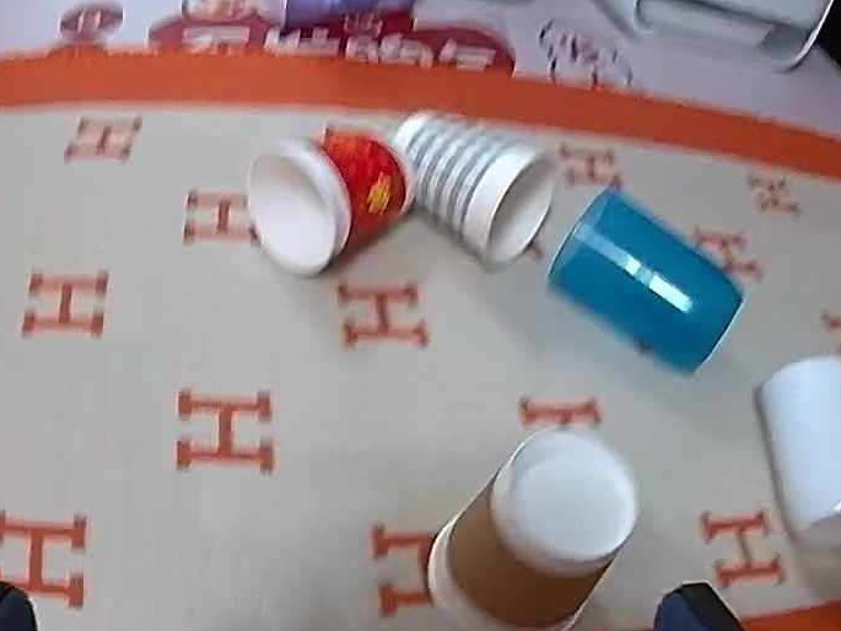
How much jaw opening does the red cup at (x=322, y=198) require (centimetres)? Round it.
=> 9 cm
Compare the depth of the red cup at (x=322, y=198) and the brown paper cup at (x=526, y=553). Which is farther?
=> The red cup
